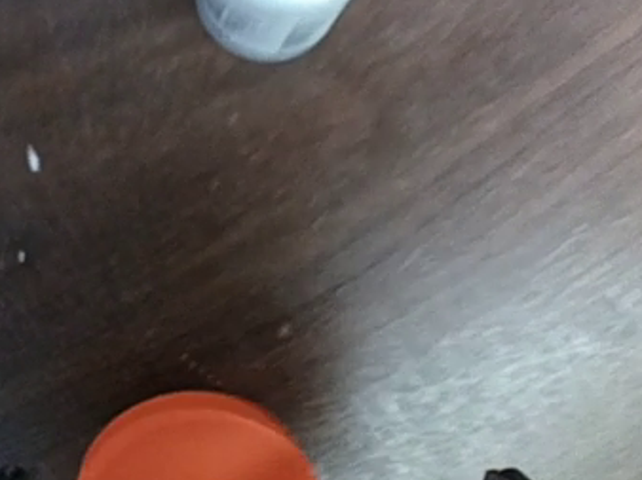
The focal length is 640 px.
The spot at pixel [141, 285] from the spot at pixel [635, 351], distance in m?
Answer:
0.128
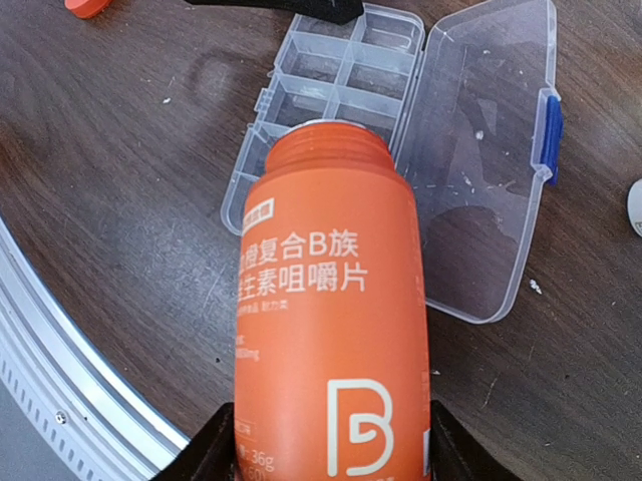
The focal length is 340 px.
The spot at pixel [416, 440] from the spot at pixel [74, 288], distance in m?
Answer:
0.217
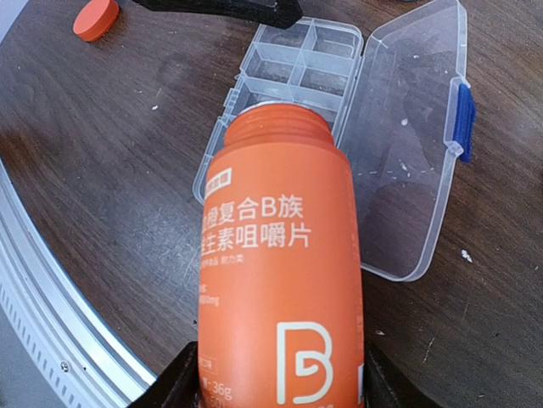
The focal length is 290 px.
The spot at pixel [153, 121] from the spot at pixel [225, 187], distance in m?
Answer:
0.139
